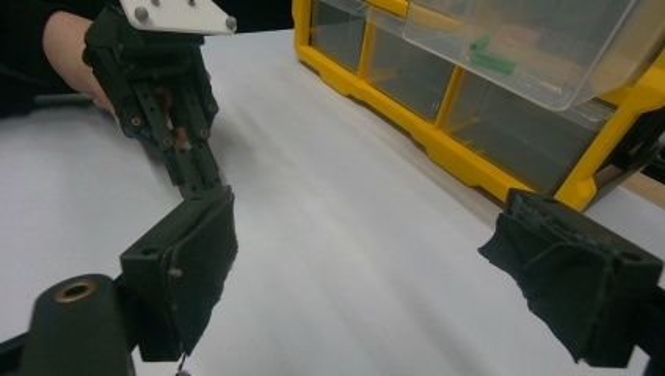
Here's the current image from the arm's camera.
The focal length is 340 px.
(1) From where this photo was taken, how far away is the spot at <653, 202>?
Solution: ~32.0 cm
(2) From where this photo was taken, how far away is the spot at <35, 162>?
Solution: ~27.2 cm
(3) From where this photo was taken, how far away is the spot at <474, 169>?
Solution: ~29.2 cm
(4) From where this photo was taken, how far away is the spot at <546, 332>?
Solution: ~20.5 cm
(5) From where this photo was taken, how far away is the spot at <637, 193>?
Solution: ~32.8 cm
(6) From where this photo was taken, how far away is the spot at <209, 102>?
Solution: ~25.7 cm
